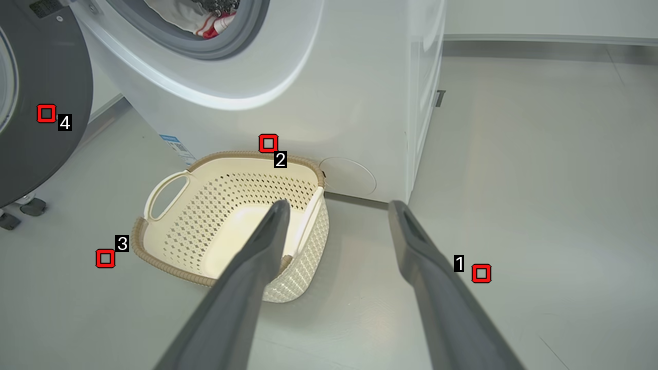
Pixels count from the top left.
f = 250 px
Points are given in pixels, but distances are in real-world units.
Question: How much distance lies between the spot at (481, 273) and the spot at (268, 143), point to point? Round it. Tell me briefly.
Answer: Straight line: 39 centimetres.

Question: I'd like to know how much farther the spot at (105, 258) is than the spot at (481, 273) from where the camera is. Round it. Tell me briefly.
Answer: Roughly 18 centimetres.

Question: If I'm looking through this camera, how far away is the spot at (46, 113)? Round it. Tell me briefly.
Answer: Looks like 35 centimetres.

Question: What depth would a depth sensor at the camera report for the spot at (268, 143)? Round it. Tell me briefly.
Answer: About 43 centimetres from the camera.

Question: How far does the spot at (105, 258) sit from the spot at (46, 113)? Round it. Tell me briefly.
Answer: roughly 35 centimetres

